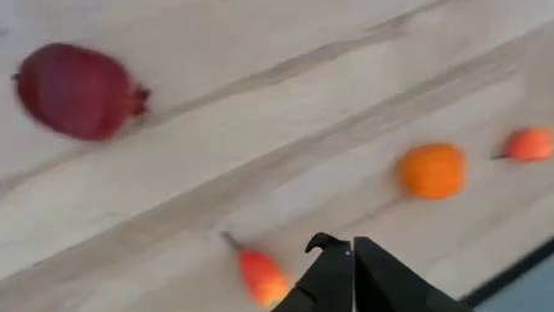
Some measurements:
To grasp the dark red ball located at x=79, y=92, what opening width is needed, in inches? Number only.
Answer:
1.6
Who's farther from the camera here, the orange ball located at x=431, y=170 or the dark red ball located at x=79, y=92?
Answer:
orange ball
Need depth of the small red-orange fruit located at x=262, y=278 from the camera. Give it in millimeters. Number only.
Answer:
239
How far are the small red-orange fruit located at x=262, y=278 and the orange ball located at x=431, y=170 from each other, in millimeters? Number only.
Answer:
132
